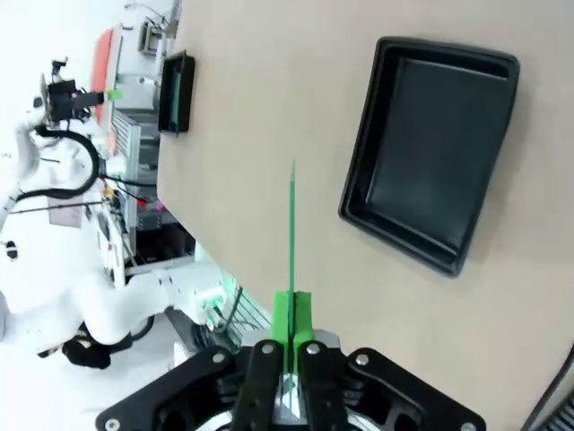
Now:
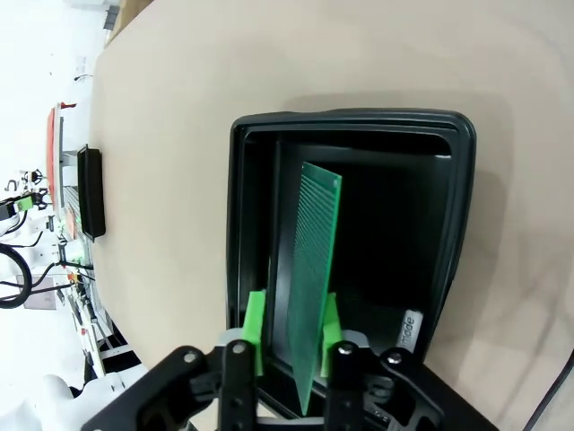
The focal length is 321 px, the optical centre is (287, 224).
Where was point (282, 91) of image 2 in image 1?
[405, 28]
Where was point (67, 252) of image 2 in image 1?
[108, 166]
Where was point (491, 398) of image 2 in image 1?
[523, 224]
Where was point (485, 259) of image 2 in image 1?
[520, 134]
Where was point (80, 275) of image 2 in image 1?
[118, 190]
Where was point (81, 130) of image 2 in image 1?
[127, 56]
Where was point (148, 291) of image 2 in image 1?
[239, 174]
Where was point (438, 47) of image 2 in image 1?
[504, 24]
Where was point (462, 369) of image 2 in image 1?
[506, 202]
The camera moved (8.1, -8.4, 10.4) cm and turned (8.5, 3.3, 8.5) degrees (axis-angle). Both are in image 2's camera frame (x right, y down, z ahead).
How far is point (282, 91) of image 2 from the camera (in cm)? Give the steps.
In image 1: (405, 28)
Lens distortion: too large to triangulate
Depth by eye ≈ 19.8 cm
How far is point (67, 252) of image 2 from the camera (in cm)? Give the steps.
In image 1: (108, 166)
Lens distortion: too large to triangulate
Depth by eye ≈ 146.1 cm
